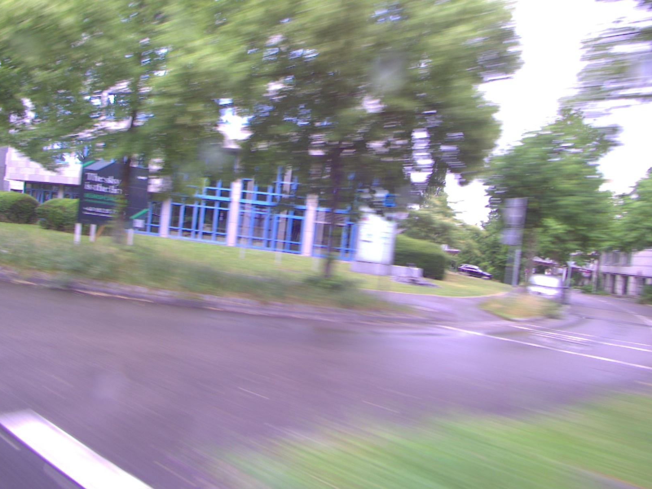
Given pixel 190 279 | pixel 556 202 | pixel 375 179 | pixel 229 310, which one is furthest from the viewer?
pixel 556 202

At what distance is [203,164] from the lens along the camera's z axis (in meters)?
10.5

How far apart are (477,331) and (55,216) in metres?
25.5

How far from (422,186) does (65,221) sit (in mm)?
22328

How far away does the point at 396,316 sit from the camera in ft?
34.1

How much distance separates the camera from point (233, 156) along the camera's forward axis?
31.2 metres

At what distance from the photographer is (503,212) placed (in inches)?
675

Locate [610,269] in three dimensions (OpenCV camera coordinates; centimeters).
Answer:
(3867, 334, 5368)

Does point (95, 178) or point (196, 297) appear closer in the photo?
point (196, 297)

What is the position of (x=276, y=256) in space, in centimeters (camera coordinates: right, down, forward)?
(-306, 69, 2491)

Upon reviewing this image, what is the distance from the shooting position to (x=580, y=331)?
13110 millimetres

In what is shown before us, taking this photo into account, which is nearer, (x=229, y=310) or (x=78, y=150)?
(x=229, y=310)

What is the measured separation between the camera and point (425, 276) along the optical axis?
78.5ft

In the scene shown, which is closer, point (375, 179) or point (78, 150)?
point (78, 150)

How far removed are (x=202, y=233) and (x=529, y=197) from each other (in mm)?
22475

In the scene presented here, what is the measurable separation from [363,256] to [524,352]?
1398cm

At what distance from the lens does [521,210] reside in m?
14.4

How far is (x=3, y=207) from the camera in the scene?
26.9 m

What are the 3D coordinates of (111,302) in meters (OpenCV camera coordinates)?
(-4.91, 1.28, 9.32)

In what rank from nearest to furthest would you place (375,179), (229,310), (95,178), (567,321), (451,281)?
(229,310) < (375,179) < (567,321) < (95,178) < (451,281)

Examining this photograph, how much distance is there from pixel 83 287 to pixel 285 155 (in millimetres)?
5859

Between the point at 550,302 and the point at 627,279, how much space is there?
174 feet

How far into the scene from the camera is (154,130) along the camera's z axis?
9.69 metres
